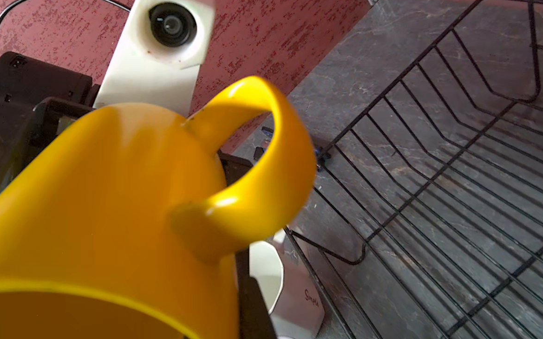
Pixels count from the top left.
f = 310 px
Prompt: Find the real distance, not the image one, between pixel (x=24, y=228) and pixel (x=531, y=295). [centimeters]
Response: 37.5 centimeters

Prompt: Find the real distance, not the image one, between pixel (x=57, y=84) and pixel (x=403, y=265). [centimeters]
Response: 39.1 centimeters

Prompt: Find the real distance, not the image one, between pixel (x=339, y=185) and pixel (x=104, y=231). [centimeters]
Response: 46.2 centimeters

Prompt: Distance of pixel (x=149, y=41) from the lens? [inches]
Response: 4.9 inches

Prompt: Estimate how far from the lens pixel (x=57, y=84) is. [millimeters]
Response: 194 millimeters

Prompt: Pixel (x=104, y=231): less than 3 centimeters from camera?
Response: nope

